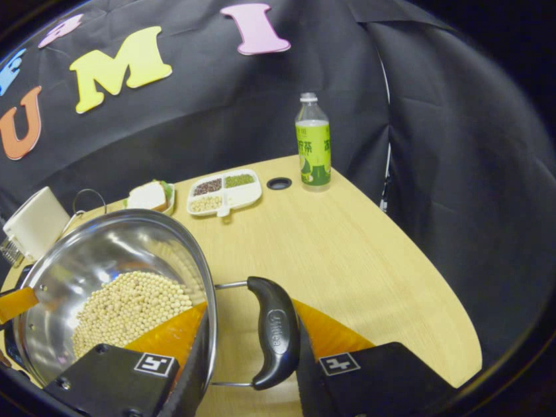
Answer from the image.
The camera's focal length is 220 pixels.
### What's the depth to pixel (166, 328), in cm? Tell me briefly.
The estimated depth of pixel (166, 328) from the camera is 8.5 cm.

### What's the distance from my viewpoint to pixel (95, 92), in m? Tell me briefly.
From where the picture was taken, pixel (95, 92) is about 0.398 m away.

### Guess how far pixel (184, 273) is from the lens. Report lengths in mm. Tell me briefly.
Measured from the camera, pixel (184, 273) is 176 mm away.

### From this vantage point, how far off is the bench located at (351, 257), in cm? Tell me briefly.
The depth of the bench located at (351, 257) is 27.6 cm.

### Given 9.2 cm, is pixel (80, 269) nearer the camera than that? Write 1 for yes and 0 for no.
0

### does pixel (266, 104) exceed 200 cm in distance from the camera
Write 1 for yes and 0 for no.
0

